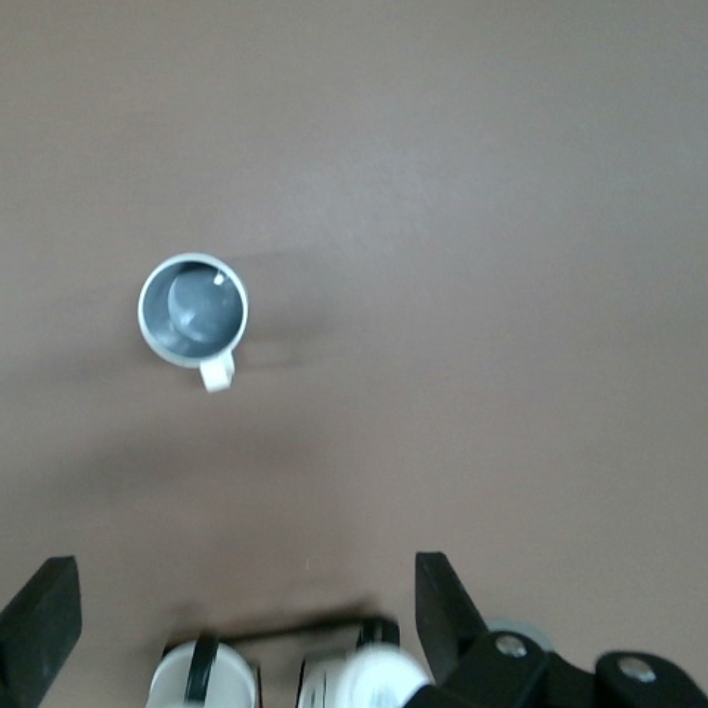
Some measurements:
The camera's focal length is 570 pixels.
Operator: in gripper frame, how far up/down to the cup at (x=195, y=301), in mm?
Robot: up: 68
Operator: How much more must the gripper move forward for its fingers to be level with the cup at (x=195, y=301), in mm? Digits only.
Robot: 369
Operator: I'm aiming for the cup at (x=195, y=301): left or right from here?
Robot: left
